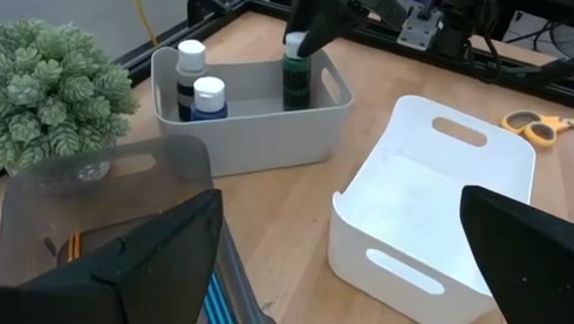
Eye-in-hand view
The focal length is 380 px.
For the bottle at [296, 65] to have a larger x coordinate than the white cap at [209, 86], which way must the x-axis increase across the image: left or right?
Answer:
right
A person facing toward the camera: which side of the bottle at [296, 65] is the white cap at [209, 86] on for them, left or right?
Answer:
right
